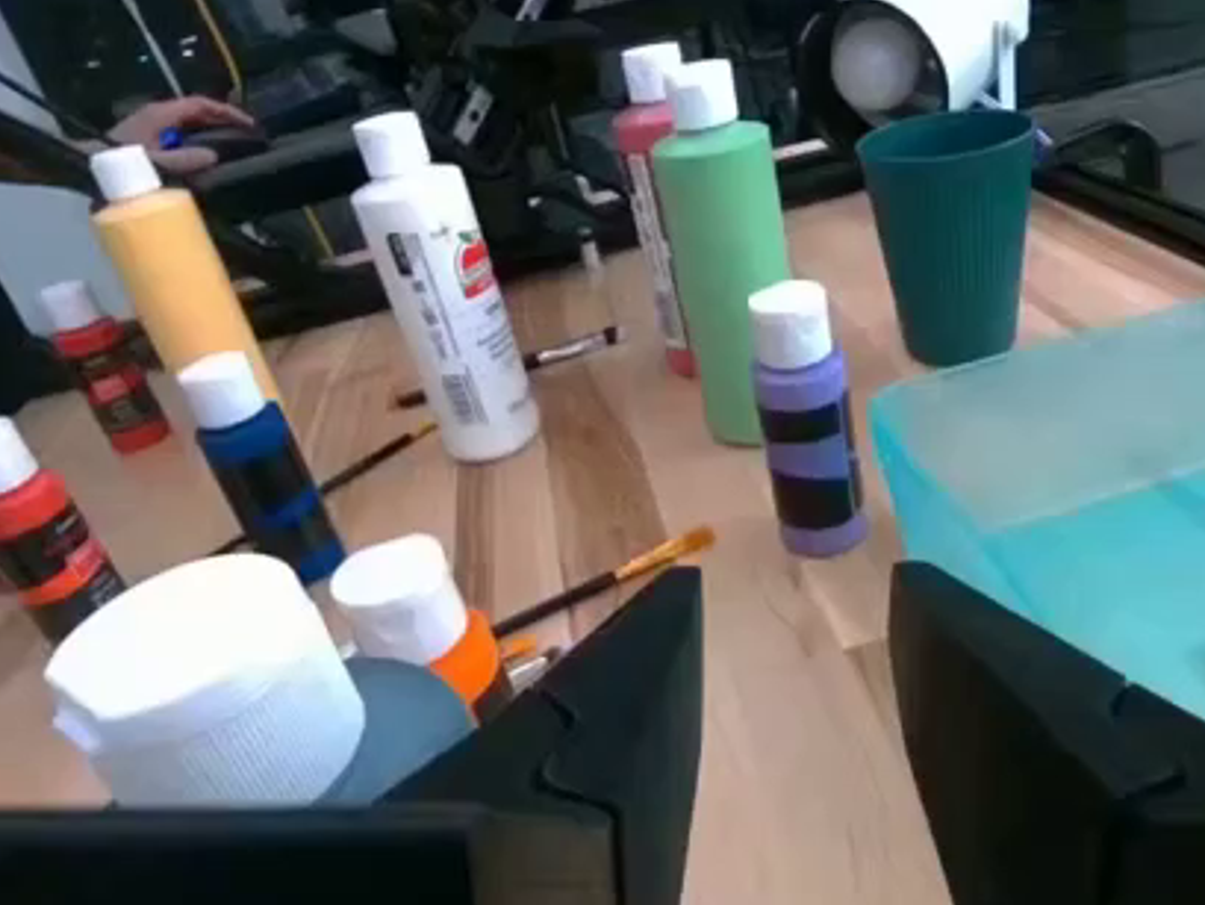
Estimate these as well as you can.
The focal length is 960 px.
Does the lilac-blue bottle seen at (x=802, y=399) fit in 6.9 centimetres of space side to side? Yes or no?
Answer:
Yes
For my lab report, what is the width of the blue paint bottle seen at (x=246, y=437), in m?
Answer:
Somewhere near 0.032 metres.
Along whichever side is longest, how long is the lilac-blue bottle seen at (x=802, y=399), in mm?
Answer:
Roughly 103 millimetres.
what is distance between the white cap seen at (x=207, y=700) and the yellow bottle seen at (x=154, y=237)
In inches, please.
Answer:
About 18.6 inches, straight-line.
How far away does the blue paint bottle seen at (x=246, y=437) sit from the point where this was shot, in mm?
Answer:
Around 370 millimetres.
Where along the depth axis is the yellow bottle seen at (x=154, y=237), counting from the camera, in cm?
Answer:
Somewhere near 48.4 centimetres.
